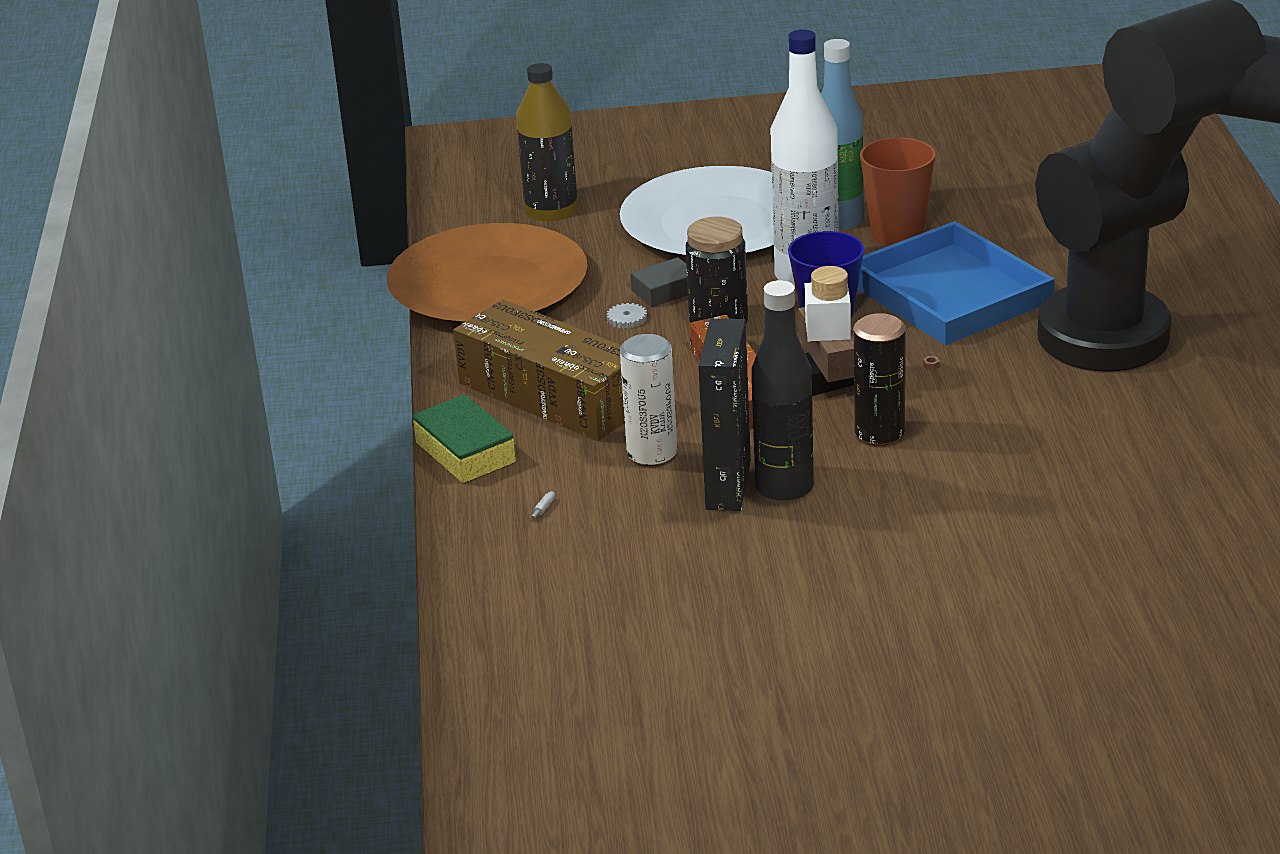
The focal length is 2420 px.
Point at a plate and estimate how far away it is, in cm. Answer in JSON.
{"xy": [486, 270], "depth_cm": 288.9}
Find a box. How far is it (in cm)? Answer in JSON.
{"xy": [725, 414], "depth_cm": 238.4}
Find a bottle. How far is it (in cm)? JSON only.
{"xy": [546, 149], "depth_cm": 294.0}
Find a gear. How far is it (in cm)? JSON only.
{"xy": [626, 316], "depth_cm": 277.1}
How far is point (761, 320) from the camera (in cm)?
276.2
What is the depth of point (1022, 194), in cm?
298.4
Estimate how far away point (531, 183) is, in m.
2.973
